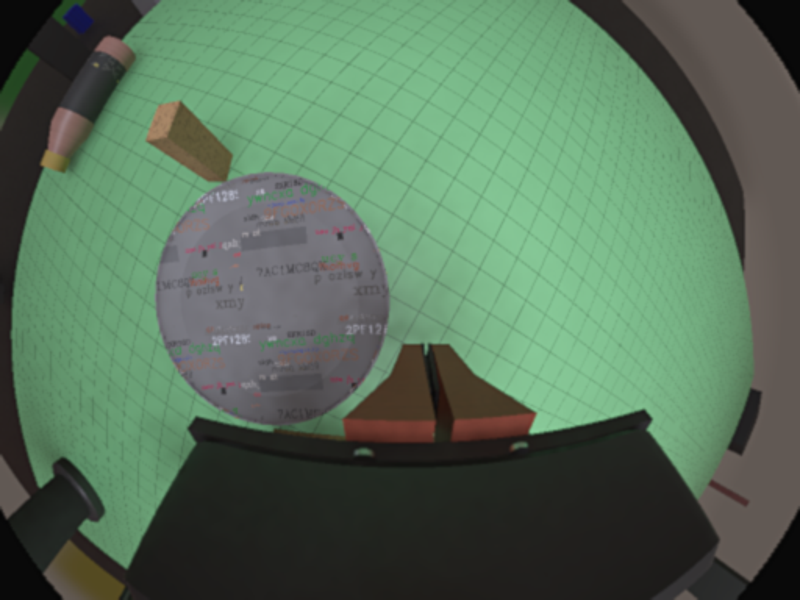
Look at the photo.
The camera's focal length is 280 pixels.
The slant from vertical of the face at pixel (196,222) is 64°.
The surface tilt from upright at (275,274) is 90°.
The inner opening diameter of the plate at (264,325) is 6 inches.
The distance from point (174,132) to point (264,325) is 4 inches.
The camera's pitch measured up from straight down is 11°.
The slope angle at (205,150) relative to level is 90°.
